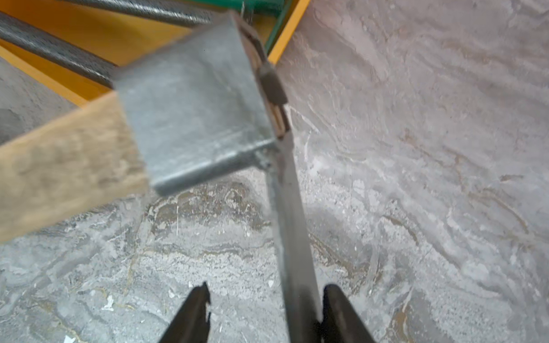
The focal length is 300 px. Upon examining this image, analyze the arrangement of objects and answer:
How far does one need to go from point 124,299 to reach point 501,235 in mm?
363

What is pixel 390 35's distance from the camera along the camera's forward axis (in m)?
0.33

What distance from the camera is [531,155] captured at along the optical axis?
311mm

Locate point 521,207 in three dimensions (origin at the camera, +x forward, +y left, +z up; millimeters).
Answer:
(305, -239, -30)

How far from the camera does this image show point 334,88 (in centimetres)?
32.0

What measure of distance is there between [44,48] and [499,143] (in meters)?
0.44

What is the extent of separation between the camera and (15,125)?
0.32 meters

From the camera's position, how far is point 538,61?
0.32 metres

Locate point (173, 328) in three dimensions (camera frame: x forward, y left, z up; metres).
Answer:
(0.073, 0.023, -0.033)

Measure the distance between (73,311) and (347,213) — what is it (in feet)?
0.91

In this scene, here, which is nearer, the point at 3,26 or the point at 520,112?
the point at 3,26

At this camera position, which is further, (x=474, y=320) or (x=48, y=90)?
(x=48, y=90)

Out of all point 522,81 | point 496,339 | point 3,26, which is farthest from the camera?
point 522,81

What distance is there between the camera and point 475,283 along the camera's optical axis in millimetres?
298

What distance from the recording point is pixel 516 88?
31.8 cm

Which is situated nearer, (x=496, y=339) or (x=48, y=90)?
(x=496, y=339)

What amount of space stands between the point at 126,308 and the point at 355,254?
222mm

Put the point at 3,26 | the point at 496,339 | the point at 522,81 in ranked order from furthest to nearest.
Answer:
the point at 522,81
the point at 496,339
the point at 3,26

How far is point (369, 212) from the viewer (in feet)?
1.00

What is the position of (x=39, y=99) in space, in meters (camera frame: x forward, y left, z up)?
(0.325, 0.265, 0.076)

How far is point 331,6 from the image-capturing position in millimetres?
331

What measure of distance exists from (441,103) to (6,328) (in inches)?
18.78

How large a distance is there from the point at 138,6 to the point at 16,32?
105 millimetres
